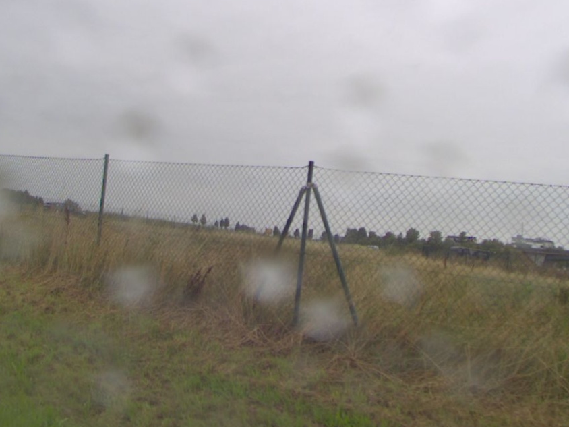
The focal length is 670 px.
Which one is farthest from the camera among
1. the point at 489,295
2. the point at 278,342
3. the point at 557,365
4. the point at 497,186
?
the point at 489,295

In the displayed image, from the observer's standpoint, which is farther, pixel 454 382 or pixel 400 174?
pixel 400 174

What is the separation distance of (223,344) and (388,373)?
5.69 ft

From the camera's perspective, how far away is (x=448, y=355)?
19.9 ft

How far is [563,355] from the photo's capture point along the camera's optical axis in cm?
595

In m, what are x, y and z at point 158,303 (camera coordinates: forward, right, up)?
(7.81, -1.52, -1.04)

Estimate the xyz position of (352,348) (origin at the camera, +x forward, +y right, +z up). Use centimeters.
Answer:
(636, 64, -124)

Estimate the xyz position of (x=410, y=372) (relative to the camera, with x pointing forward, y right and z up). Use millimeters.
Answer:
(6050, 1127, -1387)

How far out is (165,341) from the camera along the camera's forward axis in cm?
699

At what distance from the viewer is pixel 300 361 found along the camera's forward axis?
6.37 metres

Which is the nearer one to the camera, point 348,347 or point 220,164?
point 348,347

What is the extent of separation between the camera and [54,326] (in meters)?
7.57

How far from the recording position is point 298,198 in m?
6.80

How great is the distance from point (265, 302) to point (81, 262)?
3.30 m

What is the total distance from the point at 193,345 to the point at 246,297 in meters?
0.89

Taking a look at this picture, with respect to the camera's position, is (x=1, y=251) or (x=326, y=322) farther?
(x=1, y=251)

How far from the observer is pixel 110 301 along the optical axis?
26.8 feet

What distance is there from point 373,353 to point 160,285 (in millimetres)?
2963

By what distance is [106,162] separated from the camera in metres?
8.87

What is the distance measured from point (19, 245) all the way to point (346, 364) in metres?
6.31

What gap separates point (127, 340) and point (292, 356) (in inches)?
72.9

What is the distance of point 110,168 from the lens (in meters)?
8.86

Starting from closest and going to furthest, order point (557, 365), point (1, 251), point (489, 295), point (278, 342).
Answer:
point (557, 365), point (278, 342), point (1, 251), point (489, 295)
